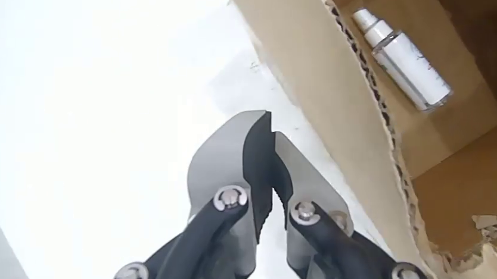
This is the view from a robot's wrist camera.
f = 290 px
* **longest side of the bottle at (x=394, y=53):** 0.14 meters.
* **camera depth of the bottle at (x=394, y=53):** 0.30 meters.
